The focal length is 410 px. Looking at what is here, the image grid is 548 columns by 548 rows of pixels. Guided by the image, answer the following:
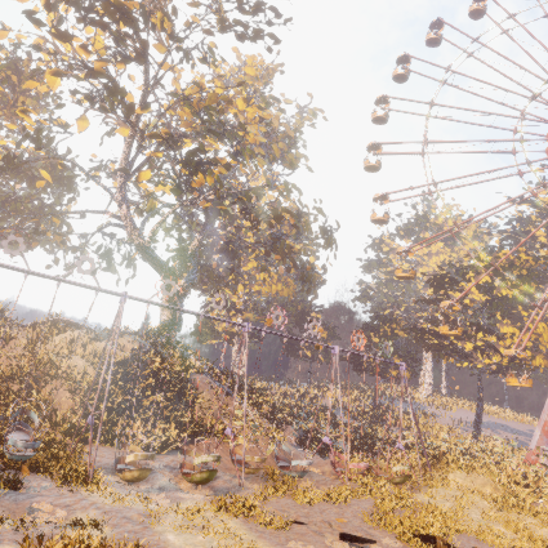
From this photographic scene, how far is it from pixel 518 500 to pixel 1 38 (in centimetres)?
3568

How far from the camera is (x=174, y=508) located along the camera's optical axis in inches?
511

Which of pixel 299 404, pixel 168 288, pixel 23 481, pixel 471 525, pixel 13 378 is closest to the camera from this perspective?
pixel 23 481

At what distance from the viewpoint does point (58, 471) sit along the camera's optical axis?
14.3 m

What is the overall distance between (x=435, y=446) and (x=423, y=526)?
73.1ft

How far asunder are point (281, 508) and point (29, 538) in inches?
332

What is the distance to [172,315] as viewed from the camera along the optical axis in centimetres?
3362

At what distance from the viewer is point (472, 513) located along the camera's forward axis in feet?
67.9

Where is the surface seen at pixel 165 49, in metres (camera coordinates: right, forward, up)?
(-6.42, 22.19, 13.21)

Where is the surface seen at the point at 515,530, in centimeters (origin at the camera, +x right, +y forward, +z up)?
(919, 1835, -971)

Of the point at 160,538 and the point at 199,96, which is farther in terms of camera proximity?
the point at 199,96

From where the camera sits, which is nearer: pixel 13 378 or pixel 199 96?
pixel 13 378

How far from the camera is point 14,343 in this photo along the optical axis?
2439cm

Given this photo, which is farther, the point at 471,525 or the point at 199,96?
the point at 199,96

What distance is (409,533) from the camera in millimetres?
14763

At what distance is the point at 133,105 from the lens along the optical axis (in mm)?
23120

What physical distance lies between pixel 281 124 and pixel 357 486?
3327 centimetres

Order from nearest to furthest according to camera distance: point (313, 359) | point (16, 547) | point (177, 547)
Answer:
point (16, 547) < point (177, 547) < point (313, 359)

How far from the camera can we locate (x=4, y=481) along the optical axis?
12387mm

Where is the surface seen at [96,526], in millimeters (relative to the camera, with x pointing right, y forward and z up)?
(-4514, 10882, -6177)

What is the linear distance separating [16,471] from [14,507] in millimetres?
2426

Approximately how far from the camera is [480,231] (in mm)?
82723

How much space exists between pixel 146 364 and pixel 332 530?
41.7 ft
